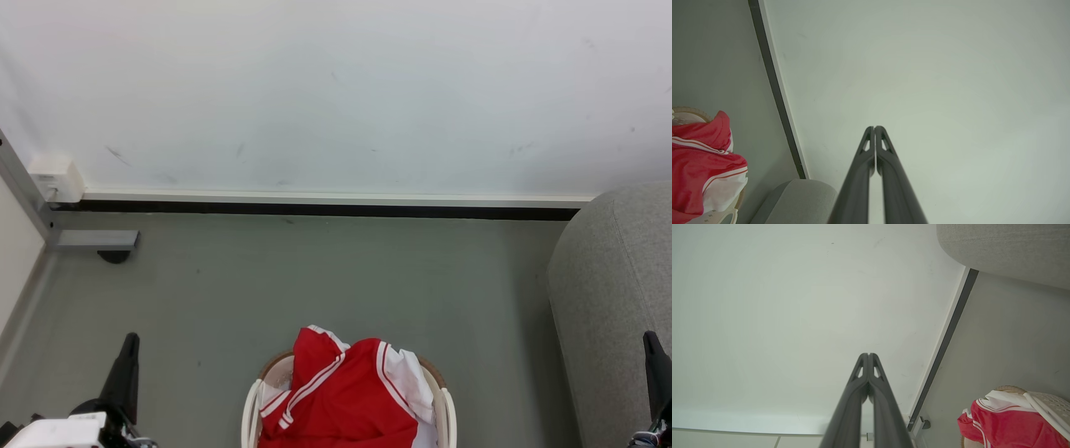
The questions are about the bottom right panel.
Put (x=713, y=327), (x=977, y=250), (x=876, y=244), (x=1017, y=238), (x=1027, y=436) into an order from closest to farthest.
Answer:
(x=1017, y=238) < (x=977, y=250) < (x=1027, y=436) < (x=876, y=244) < (x=713, y=327)

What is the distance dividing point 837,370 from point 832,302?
376mm

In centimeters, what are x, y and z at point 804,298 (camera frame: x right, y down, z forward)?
(-27.5, -20.4, 62.7)

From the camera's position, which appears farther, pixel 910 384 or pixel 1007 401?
pixel 910 384

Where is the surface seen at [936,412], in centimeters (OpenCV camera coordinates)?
(38.0, 37.2, 87.3)

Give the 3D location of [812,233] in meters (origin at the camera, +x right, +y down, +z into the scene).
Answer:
(-0.202, -0.394, 0.510)

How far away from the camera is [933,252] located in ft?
1.86

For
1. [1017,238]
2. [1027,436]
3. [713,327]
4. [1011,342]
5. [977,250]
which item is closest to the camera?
[1017,238]

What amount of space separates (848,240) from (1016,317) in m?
0.61

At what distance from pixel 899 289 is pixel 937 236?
0.29 meters

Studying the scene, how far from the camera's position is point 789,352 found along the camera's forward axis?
29.92 inches

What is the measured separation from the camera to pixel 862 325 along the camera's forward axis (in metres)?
0.71

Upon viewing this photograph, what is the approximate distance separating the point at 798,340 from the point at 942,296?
2.251 ft

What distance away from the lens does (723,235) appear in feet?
1.59

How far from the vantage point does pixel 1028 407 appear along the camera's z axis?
303 mm

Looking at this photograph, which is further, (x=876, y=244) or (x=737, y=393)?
(x=737, y=393)

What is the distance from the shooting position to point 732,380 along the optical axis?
829mm

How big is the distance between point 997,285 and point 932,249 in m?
0.27

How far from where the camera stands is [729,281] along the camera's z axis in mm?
567

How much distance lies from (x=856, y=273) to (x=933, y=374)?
2.283 feet

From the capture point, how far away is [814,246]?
53.3 cm

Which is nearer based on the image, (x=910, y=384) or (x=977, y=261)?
(x=977, y=261)

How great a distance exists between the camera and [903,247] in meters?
0.55
